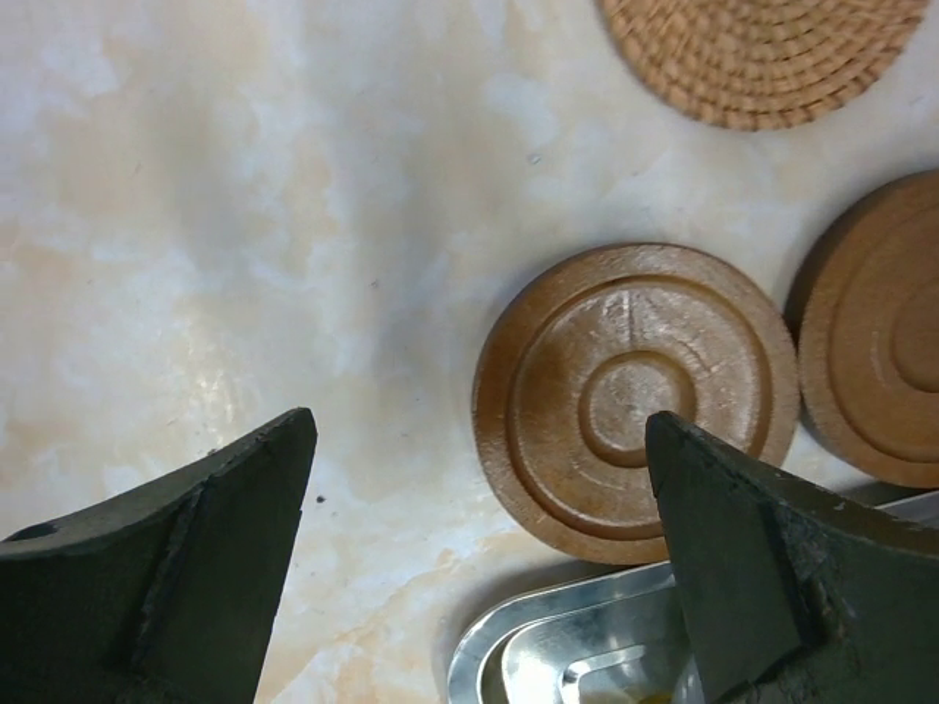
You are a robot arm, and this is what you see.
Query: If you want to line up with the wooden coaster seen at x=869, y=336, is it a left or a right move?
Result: Right
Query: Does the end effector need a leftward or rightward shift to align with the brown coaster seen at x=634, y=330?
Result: Right
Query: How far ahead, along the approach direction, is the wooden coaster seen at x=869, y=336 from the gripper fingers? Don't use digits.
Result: Five centimetres
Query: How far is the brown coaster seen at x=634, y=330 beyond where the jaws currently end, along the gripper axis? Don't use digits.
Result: Four centimetres
